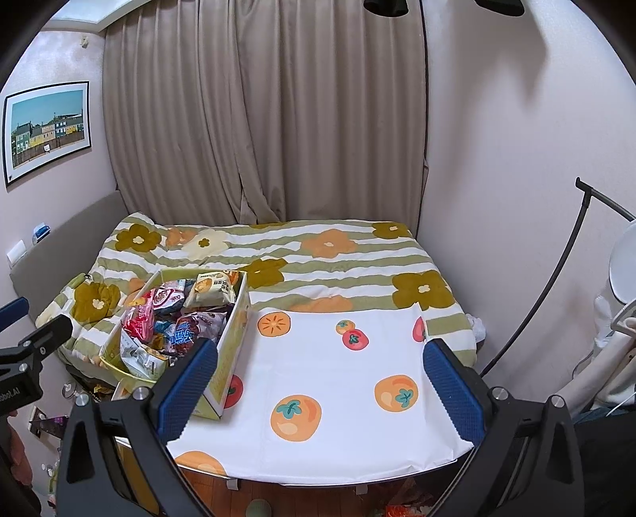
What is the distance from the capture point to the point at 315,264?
1.190 meters

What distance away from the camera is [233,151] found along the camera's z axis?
140.8 centimetres

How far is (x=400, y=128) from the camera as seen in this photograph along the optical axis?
137.1 cm

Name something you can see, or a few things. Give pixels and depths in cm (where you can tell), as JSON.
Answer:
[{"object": "yellow-green box", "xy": [235, 318], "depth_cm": 46.1}, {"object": "cream cake packet", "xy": [212, 292], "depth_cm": 49.0}, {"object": "white fruit-print cloth", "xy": [338, 381], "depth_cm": 47.2}, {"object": "black stand pole", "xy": [557, 271]}]

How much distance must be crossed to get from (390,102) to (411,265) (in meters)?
1.052

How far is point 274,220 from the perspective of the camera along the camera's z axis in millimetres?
1657

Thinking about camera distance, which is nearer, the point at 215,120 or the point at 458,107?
the point at 458,107

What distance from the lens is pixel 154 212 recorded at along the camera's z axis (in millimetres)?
1591

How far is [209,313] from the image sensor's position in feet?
1.410

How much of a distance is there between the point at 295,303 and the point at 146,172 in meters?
1.589

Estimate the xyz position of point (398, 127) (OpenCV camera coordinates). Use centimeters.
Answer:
(52.5, -94.0, 136.0)

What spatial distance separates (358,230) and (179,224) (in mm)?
1371

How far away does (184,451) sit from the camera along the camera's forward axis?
309 mm

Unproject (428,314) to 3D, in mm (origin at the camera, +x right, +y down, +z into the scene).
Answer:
(419, 169, 867)

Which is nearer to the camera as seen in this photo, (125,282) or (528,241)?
(528,241)

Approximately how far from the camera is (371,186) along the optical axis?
168.0 cm

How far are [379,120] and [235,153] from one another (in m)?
0.967

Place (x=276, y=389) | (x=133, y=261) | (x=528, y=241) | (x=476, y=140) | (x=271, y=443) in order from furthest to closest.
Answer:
(x=133, y=261) > (x=476, y=140) > (x=528, y=241) > (x=276, y=389) > (x=271, y=443)
